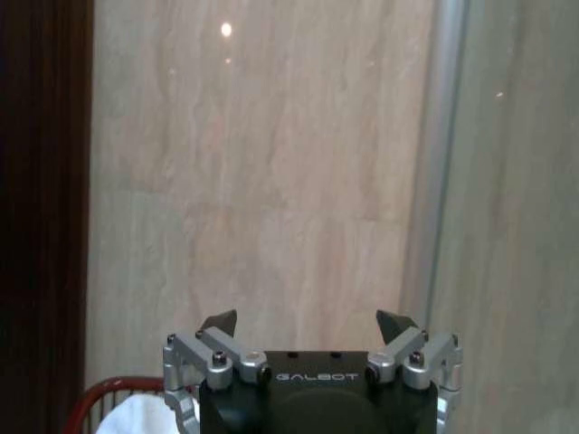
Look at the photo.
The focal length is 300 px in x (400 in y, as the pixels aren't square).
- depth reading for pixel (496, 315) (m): 0.53
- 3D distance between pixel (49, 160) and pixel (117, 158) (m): 0.08
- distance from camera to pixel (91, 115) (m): 0.39
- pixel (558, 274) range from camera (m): 0.53
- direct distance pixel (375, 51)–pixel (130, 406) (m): 0.52
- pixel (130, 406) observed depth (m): 0.38
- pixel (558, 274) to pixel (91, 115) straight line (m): 0.79
